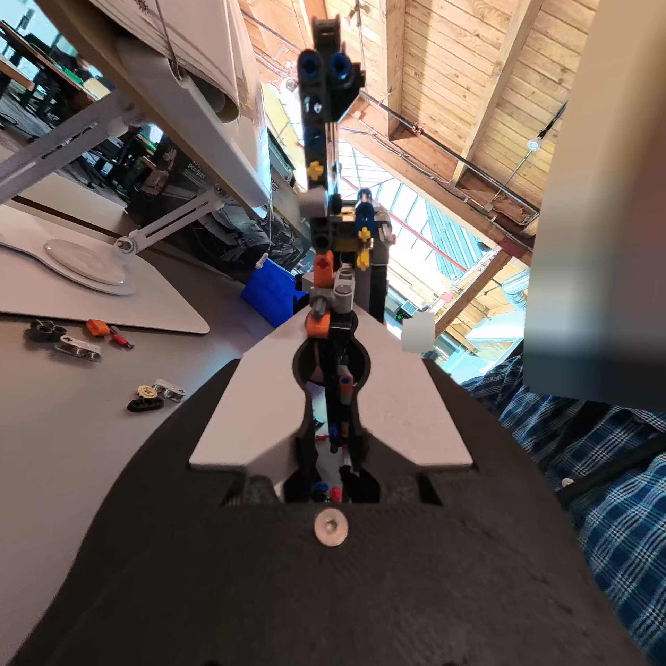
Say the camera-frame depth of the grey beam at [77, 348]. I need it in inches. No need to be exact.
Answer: approx. 7 in
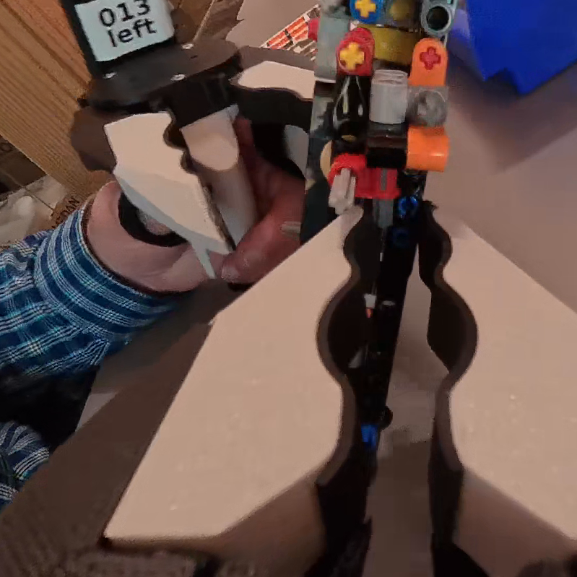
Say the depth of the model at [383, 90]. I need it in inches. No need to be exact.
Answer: approx. 4 in
